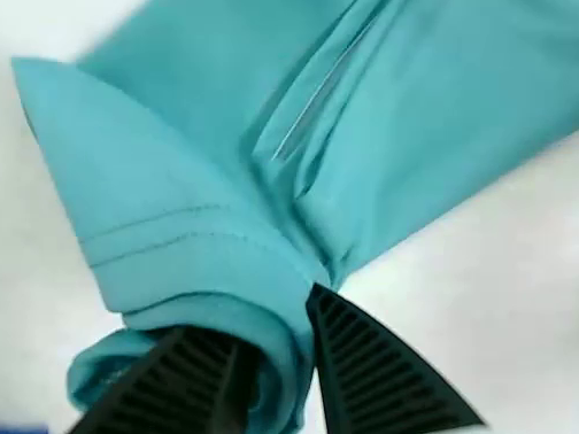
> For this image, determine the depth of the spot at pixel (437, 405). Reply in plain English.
The distance from the camera to the spot at pixel (437, 405) is 86 mm.
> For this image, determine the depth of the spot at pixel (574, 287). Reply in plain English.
The distance from the camera to the spot at pixel (574, 287) is 228 mm.
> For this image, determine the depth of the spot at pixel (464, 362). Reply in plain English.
The distance from the camera to the spot at pixel (464, 362) is 243 mm.
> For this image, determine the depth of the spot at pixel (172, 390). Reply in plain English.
The distance from the camera to the spot at pixel (172, 390) is 92 mm.
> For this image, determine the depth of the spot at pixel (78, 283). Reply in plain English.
The distance from the camera to the spot at pixel (78, 283) is 245 mm.
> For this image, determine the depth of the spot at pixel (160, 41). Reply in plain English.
The distance from the camera to the spot at pixel (160, 41) is 207 mm.
